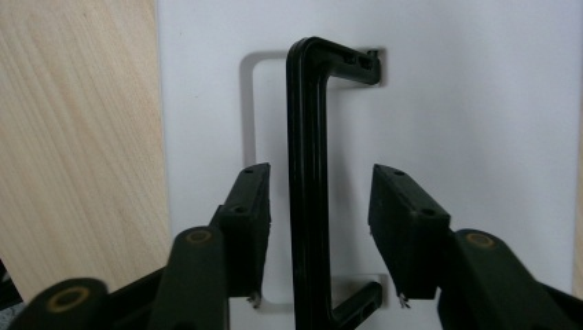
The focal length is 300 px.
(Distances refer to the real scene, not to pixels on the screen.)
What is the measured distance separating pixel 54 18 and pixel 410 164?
0.179 m

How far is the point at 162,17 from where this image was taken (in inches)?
4.65

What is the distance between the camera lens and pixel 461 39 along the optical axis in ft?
0.389

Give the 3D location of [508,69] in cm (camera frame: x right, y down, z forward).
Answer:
(8.8, -3.8, 12.0)

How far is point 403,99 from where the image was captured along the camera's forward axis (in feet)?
0.397

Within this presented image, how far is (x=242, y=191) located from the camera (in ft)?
0.269

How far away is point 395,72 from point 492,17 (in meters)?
0.044

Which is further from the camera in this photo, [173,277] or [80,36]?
[80,36]

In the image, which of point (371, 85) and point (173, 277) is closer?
point (173, 277)

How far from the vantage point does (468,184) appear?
124 millimetres

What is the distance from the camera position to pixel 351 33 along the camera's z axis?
119 millimetres

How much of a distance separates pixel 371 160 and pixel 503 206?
0.058 metres

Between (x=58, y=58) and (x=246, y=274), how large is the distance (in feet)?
0.485

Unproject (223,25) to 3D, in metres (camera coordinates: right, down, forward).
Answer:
(-0.027, -0.055, 0.118)

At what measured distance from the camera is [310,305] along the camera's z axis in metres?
0.078

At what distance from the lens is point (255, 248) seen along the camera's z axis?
0.236ft

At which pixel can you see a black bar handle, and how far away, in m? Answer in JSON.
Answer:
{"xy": [310, 171], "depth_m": 0.077}

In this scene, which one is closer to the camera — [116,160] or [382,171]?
[382,171]
